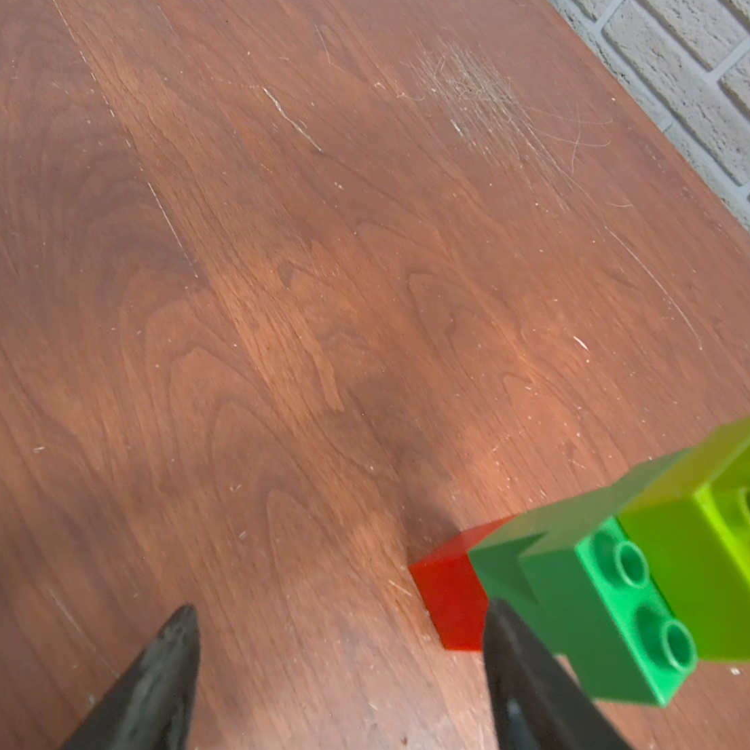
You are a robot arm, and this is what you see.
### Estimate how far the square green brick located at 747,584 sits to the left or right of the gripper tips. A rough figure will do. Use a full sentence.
With respect to the gripper tips, the lateral displacement of the square green brick located at 747,584 is 7 centimeters to the right.

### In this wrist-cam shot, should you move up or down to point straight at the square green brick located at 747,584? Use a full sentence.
In the wrist camera image, pointing straight at the square green brick located at 747,584 requires the gripper to move up.

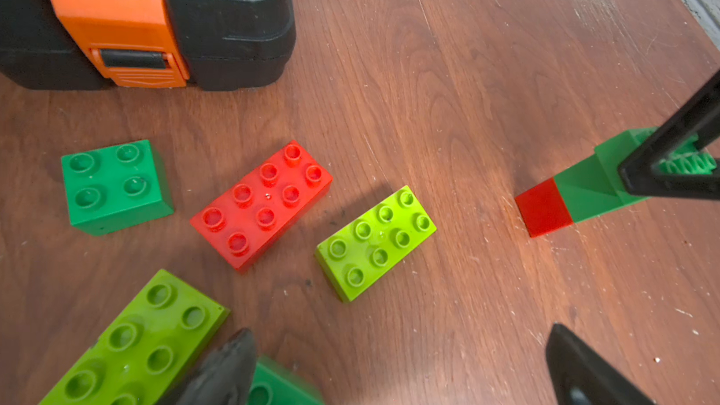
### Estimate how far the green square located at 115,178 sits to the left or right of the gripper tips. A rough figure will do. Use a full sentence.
With respect to the gripper tips, the lateral displacement of the green square located at 115,178 is 13 centimeters to the left.

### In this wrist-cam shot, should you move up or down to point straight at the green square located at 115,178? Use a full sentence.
In the wrist camera image, pointing straight at the green square located at 115,178 requires the gripper to move up.

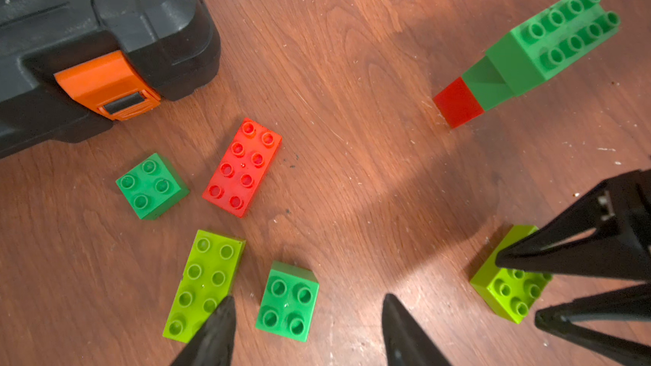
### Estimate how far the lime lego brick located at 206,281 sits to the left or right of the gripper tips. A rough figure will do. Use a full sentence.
With respect to the gripper tips, the lateral displacement of the lime lego brick located at 206,281 is 7 centimeters to the left.

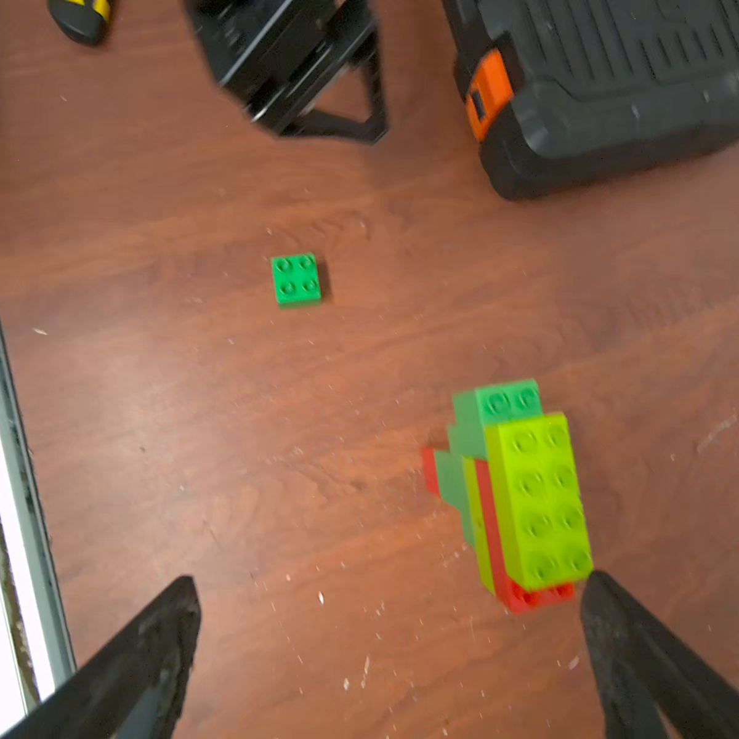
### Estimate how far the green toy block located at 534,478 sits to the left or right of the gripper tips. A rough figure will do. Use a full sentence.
With respect to the gripper tips, the lateral displacement of the green toy block located at 534,478 is 6 centimeters to the right.

